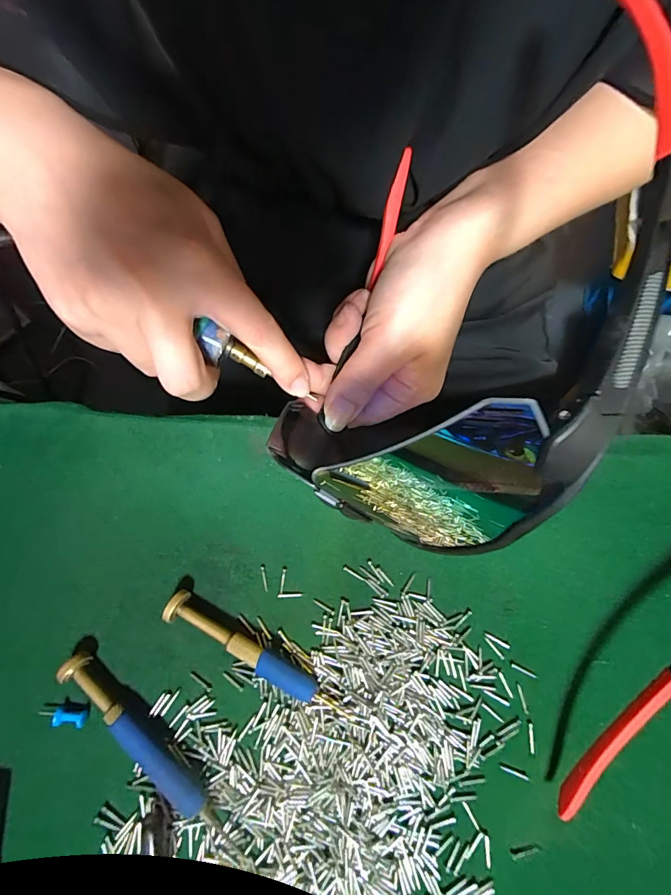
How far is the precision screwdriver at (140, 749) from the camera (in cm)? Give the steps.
Opposite edges: (67, 658), (221, 828)
Physical span across the view ≈ 10.2 cm
Apparent span = √((221 - 67)² + (828 - 658)²) = 229 px
Focal length ≈ 410 px
Depth = focal length × physical span / apparent span = 410 × 10.2 / 229 = 18.3 cm
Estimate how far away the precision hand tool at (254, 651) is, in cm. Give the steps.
Opposite edges: (165, 605), (354, 718)
Physical span across the view ≈ 10.2 cm
Apparent span = √((354 - 165)² + (718 - 605)²) = 220 px
Depth = focal length × physical span / apparent span = 410 × 10.2 / 220 = 19.0 cm
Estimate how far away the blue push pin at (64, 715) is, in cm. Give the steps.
Opposite edges: (39, 713), (89, 716)
Physical span across the view ≈ 2.3 cm
Apparent span = √((89 - 39)² + (716 - 713)²) = 50 px
Depth = focal length × physical span / apparent span = 410 × 2.3 / 50 = 18.9 cm
